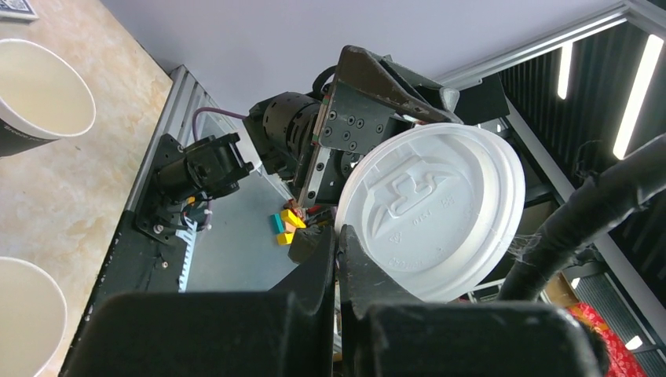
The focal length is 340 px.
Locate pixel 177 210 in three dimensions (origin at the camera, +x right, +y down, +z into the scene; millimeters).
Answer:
(-262, 35, 552)

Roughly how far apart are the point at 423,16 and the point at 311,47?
24.4 centimetres

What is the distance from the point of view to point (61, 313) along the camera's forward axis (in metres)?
0.246

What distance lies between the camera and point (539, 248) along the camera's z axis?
1.522ft

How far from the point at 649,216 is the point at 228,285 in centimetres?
395.4

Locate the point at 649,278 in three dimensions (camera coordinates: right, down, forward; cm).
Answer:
(303.2, 87.5, 326.8)

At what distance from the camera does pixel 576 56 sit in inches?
122.56

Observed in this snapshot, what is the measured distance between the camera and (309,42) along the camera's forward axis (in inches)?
28.24

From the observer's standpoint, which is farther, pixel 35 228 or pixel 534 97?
pixel 534 97

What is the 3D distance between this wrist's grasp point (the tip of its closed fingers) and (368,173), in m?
0.031

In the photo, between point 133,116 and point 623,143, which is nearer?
point 133,116

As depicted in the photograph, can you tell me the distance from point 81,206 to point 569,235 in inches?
24.37

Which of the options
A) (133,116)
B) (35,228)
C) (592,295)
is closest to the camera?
(35,228)

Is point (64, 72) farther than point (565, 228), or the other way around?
point (565, 228)

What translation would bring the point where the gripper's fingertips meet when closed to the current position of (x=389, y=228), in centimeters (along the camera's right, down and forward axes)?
(2.5, 0.0, 1.6)

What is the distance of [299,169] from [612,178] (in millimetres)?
458

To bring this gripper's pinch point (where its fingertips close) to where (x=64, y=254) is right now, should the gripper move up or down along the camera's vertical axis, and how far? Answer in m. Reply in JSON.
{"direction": "down", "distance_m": 0.053}

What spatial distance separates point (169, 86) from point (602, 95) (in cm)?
358.6

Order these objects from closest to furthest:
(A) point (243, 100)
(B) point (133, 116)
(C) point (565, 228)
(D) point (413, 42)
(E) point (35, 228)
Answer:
(E) point (35, 228), (C) point (565, 228), (B) point (133, 116), (D) point (413, 42), (A) point (243, 100)

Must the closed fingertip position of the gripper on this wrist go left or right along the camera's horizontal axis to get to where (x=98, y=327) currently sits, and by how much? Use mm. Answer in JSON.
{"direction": "left", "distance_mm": 23}

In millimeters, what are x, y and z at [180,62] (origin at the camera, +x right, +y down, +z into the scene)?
(-338, -269, 719)

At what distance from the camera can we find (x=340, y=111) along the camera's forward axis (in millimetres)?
211

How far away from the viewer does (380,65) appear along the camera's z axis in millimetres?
185

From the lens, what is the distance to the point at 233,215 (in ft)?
2.352

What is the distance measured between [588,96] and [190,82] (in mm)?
3623

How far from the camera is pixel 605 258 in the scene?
11.381 feet

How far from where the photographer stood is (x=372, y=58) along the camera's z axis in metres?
0.187
